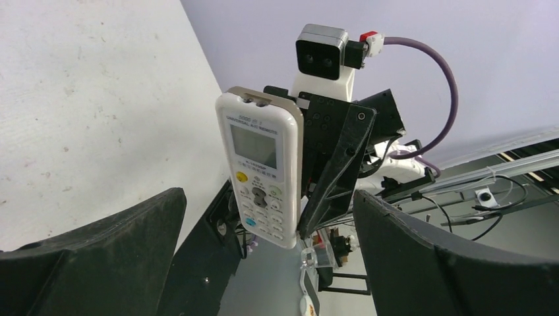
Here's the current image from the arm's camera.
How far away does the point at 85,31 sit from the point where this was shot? Depth: 38.2 cm.
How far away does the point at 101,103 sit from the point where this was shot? Depth: 37.2 cm.
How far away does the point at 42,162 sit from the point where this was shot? Depth: 28.2 cm.
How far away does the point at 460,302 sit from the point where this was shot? Depth: 6.1 cm.
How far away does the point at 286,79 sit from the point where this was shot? Depth: 78.7 cm.
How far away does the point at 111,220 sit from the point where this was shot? Depth: 9.7 cm.
